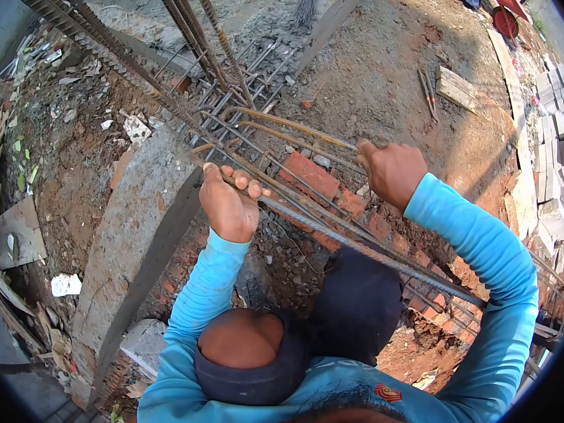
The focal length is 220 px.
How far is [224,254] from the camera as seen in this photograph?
0.925 ft

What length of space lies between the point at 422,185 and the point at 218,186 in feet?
0.881

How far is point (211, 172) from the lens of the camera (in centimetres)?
29.8

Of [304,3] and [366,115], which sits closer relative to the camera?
[304,3]

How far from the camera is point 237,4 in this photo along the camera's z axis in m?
0.519

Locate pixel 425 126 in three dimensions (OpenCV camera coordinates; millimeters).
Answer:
(519, -277, 601)

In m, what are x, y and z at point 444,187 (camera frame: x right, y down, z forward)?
(0.221, -0.022, 0.231)

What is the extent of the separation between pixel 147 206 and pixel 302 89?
0.482 meters

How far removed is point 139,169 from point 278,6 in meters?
0.516

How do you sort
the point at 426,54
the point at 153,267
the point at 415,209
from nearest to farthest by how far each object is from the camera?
the point at 415,209
the point at 153,267
the point at 426,54

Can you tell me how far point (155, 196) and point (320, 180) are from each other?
15.81 inches

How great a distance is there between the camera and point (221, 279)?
29.9 cm

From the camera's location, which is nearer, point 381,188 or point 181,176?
point 381,188

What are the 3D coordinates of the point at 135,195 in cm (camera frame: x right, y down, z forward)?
(-30.4, -2.4, 37.6)

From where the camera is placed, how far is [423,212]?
232mm

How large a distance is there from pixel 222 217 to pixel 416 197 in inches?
9.88

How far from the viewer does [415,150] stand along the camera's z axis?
0.252 m

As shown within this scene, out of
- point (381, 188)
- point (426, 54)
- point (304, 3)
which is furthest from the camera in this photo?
point (426, 54)

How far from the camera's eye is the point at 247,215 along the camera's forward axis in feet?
0.978

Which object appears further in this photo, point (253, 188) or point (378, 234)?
point (378, 234)

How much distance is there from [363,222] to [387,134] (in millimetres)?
289

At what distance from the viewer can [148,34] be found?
1.141 feet

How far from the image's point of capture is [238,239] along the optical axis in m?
0.286
